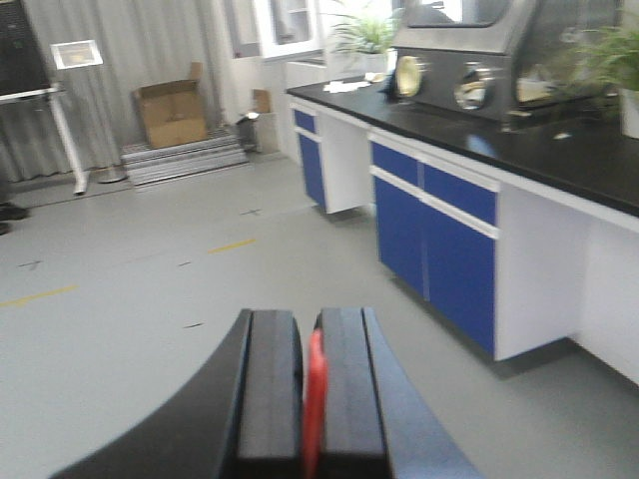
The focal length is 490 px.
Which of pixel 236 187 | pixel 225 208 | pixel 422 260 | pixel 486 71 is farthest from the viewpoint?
pixel 236 187

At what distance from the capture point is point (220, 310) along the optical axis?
2115 mm

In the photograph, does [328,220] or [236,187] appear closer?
[328,220]

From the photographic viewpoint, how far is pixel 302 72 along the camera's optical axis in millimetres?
3343

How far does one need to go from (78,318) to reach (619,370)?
2075mm

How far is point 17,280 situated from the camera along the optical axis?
8.549ft

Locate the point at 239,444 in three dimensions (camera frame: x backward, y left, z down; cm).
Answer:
(-7.6, 1.1, 3.5)

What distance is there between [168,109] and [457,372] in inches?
127.63

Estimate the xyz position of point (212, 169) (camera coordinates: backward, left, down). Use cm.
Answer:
(-408.1, 79.7, -39.8)

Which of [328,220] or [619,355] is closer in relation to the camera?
[619,355]

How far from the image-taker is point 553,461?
1.294 meters

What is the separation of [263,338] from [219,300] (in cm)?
214.9

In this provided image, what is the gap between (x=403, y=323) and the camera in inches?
74.46

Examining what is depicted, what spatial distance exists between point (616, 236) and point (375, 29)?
69.35 inches

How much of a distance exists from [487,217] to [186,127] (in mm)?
3246

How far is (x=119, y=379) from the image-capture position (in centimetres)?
177.9

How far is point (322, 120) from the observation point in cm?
254.8

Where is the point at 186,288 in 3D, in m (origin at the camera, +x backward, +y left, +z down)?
(-2.325, 0.575, 0.337)

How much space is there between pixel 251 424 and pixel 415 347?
5.830ft

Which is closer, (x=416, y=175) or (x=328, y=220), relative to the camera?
(x=416, y=175)

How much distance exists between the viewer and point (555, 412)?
1437 mm

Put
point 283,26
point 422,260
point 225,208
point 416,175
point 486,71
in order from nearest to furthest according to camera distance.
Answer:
point 486,71
point 416,175
point 422,260
point 283,26
point 225,208

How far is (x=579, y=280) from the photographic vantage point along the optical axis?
1548mm
